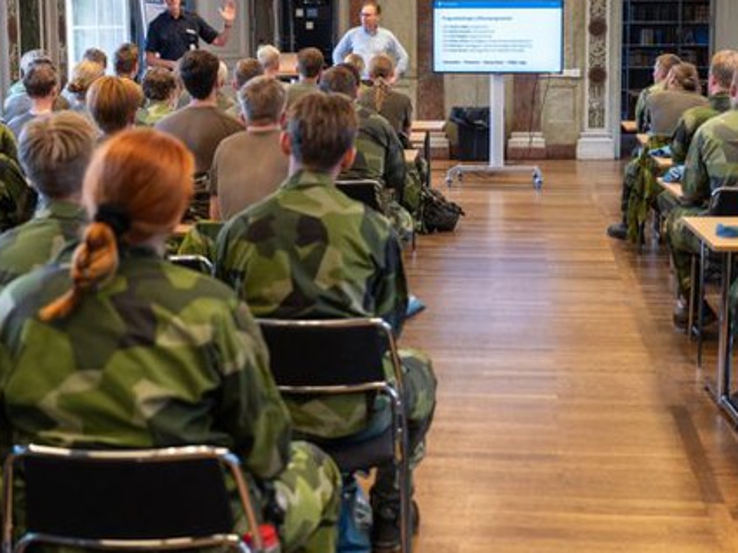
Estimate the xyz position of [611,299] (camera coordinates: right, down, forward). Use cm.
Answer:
(129, 13, 761)

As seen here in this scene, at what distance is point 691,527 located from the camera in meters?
4.23

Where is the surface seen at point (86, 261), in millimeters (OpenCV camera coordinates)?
(-447, -23, 2295)

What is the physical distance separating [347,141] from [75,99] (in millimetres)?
5196

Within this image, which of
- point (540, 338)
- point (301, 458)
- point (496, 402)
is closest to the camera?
point (301, 458)

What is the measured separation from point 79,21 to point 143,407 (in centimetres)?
1194

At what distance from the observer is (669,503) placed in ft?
14.6

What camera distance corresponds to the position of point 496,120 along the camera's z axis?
1302 centimetres

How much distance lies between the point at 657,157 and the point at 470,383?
9.58 ft

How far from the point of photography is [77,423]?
2355mm

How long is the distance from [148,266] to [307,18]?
47.1 ft

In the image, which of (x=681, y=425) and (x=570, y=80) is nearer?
(x=681, y=425)

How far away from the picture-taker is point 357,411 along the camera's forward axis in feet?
10.9

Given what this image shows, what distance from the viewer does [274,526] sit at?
2.63m

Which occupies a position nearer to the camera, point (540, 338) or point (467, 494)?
point (467, 494)

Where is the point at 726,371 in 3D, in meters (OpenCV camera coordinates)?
(1.37, 0.36, 5.47)

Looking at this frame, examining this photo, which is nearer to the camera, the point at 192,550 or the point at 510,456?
the point at 192,550

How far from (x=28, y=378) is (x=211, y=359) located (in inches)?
11.8

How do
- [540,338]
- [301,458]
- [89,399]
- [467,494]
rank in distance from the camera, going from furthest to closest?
[540,338], [467,494], [301,458], [89,399]

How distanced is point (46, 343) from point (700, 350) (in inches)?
170

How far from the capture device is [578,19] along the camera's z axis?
1546cm

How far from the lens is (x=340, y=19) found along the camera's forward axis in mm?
15799

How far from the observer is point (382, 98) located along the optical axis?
953 centimetres
